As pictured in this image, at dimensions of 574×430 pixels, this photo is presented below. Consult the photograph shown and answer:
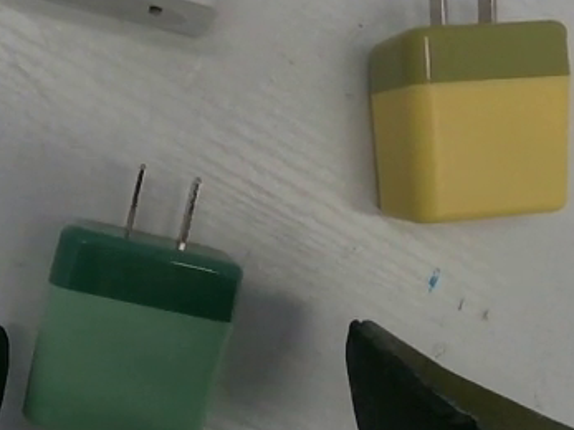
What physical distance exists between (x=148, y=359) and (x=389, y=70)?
0.087 meters

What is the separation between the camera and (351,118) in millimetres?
171

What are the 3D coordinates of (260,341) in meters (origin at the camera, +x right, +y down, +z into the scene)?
(-0.007, 0.033, 0.167)

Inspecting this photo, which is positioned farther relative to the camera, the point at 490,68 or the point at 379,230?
the point at 379,230

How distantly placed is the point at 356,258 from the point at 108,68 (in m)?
0.080

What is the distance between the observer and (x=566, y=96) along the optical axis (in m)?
0.156

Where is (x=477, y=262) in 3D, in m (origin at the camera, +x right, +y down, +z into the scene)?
(0.051, 0.013, 0.182)

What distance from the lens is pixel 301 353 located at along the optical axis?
170 mm

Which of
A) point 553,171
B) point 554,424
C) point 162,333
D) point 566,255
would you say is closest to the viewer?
point 554,424

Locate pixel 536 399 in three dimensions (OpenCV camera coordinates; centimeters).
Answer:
(7.0, 5.2, 18.8)

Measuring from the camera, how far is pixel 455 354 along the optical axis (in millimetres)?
181

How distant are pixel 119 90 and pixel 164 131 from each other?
0.015 metres

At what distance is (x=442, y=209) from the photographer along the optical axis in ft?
0.496

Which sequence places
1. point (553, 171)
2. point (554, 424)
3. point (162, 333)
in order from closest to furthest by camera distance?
point (554, 424) → point (162, 333) → point (553, 171)

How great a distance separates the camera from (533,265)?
0.186 meters

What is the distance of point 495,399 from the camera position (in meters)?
0.101

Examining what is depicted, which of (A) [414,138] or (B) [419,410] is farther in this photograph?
(A) [414,138]

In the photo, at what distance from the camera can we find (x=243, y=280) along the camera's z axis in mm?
166

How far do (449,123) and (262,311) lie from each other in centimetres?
6.5

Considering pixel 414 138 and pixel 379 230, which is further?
pixel 379 230

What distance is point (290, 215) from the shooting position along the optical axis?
168 millimetres

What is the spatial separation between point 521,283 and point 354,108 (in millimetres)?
68

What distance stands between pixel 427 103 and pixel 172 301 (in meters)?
0.071
